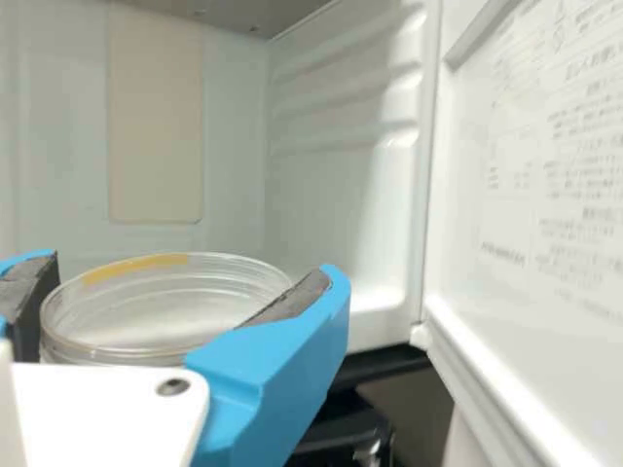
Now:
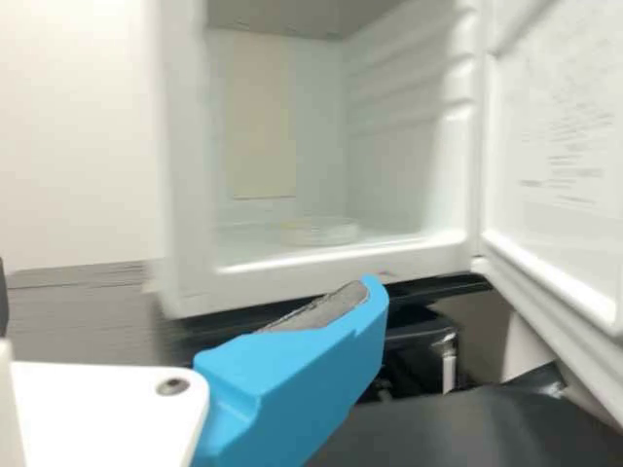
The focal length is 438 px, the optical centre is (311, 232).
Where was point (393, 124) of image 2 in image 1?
[323, 145]
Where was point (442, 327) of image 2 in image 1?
[369, 428]
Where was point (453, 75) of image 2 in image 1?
[396, 89]
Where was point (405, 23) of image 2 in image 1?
[341, 21]
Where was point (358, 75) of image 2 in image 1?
[285, 82]
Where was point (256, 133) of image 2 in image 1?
[154, 143]
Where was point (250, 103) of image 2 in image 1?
[147, 104]
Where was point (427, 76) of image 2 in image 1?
[365, 89]
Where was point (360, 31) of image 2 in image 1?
[289, 29]
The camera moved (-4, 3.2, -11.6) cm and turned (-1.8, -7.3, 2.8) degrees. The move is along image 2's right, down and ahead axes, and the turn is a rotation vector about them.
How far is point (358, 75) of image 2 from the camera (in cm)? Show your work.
Same point in image 1: (285, 82)
Lens distortion: small
Without the rotation = (285, 82) rotated by (1.8, 7.3, -2.8) degrees = (333, 67)
Shift in x = 333 - 358 = -25 px
Pixels from centre = 333 - 311 = 22 px
Depth = (focal length × move right - pixels from centre × move ahead) / shift = (438 × (-4) - 22 × (-11.6)) / (-25) = (-1752 - (-255.2)) / (-25) = -1496.8 / (-25) = 59.9 cm
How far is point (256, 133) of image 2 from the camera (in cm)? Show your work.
Same point in image 1: (154, 143)
Lens distortion: small
Without the rotation = (154, 143) rotated by (1.8, 7.3, -2.8) degrees = (209, 138)
Shift in x = 209 - 256 = -47 px
Pixels from centre = 209 - 311 = -102 px
Depth = (focal length × move right - pixels from centre × move ahead) / shift = (438 × (-4) - (-102) × (-11.6)) / (-47) = (-1752 - 1183.2) / (-47) = -2935.2 / (-47) = 62.5 cm
